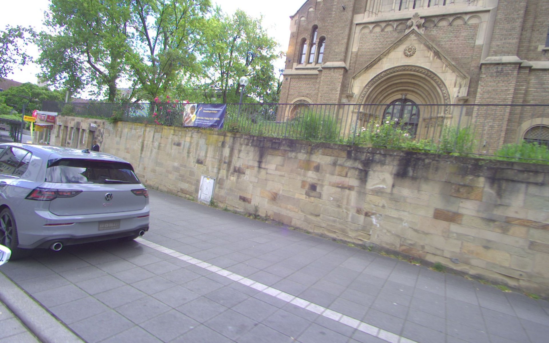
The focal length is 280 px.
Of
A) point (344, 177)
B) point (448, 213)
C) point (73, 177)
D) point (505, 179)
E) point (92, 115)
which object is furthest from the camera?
point (92, 115)

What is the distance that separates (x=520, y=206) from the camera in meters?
4.67

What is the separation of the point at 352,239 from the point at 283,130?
3.68 metres

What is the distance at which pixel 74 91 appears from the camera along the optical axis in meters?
24.5

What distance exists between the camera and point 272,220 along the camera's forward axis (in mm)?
7929

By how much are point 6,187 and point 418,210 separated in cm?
662

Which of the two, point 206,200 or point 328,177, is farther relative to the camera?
point 206,200

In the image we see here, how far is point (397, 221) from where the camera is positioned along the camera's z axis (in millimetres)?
5836

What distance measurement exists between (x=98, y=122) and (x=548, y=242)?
19416 millimetres

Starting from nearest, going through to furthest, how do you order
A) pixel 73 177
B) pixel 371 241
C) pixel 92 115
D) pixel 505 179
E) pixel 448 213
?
pixel 73 177 < pixel 505 179 < pixel 448 213 < pixel 371 241 < pixel 92 115

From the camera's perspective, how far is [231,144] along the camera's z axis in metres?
9.21

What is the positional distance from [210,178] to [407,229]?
638 cm

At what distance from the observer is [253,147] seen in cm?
855

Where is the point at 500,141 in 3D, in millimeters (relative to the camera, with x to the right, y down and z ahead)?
(8789, -1405, 11027)

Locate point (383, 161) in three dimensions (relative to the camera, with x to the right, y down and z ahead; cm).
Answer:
(233, -36, 613)

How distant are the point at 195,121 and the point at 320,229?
6.51 m

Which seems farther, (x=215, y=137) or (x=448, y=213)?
(x=215, y=137)

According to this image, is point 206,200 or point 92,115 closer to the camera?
point 206,200

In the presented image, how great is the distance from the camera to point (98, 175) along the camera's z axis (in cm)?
393

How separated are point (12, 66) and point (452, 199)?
36.6 ft

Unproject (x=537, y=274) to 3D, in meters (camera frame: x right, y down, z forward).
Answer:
(4.17, 1.46, 4.49)

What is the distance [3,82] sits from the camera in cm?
761

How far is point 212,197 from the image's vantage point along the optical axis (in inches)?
375
